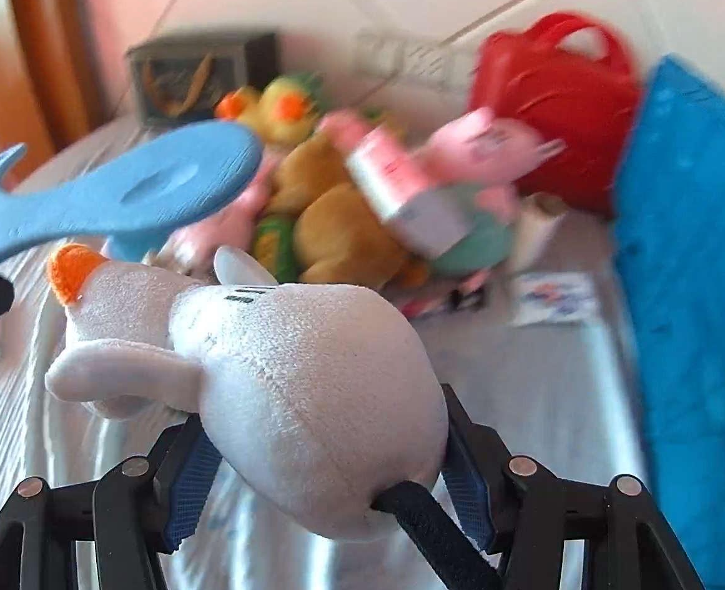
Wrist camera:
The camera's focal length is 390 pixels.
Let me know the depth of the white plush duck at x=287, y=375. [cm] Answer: ~7.9 cm
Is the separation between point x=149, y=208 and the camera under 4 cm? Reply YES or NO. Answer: NO
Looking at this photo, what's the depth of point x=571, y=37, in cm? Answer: ~41.8 cm
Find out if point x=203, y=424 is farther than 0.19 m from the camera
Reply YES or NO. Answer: NO
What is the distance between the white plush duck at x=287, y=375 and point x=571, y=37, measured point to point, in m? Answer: ~0.622 m
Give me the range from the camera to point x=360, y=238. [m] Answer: ~0.332 m
